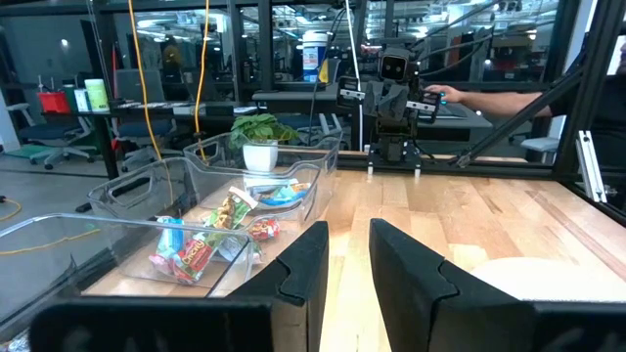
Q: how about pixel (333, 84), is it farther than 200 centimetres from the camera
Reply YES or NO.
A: NO
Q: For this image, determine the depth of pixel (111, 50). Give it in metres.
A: 3.558 metres.
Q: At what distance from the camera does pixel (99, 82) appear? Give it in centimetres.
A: Roughly 224.4 centimetres from the viewpoint.
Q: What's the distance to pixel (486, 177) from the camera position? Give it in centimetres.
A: Roughly 71.1 centimetres from the viewpoint.
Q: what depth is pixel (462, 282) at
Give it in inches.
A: Its depth is about 2.5 inches.
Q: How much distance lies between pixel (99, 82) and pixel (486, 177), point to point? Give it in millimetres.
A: I'd say 2565 millimetres.
